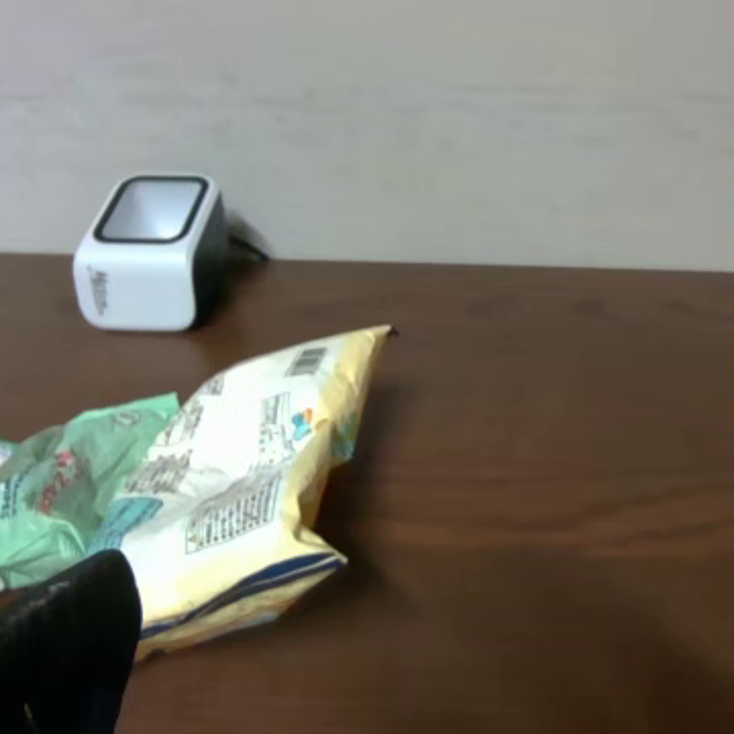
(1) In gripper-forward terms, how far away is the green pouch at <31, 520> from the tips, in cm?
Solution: 15.1
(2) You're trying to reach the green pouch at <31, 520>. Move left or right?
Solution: left
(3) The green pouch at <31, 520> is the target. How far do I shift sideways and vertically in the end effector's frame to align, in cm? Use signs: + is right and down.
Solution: -18.1, 10.4
